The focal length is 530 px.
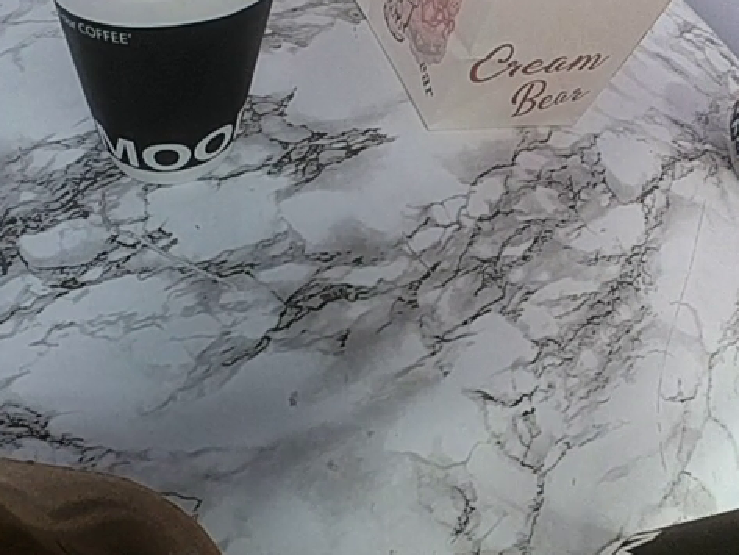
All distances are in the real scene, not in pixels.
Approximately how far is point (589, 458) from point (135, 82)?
23.4 centimetres

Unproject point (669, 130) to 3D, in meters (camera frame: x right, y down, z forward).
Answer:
(0.234, -0.117, 0.358)

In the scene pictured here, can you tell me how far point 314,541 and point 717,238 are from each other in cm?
32.4

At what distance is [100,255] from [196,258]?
4.0 cm

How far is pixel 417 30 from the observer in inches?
10.20

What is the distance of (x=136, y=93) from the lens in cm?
16.1

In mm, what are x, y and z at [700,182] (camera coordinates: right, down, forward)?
(248, -75, 340)

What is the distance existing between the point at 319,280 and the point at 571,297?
12.5cm

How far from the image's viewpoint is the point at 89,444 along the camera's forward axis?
161 mm

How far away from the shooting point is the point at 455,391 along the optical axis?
0.209 metres

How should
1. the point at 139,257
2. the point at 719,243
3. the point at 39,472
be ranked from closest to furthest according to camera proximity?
the point at 39,472 → the point at 139,257 → the point at 719,243

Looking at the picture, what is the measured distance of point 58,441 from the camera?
0.158 metres

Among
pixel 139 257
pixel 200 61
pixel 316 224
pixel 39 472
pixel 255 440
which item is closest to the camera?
pixel 39 472

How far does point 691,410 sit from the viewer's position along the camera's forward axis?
0.784 feet

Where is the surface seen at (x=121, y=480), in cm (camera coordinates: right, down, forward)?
(-6.6, 5.4, 12.2)

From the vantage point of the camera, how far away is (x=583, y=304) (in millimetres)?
249

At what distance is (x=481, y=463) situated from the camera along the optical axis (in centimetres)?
19.7

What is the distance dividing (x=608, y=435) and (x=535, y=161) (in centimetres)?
15.4

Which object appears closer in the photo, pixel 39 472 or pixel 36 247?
pixel 39 472

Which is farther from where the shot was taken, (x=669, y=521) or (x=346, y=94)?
(x=346, y=94)

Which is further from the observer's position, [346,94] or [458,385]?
[346,94]

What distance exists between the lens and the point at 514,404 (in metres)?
0.213

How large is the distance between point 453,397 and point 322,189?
0.355 ft
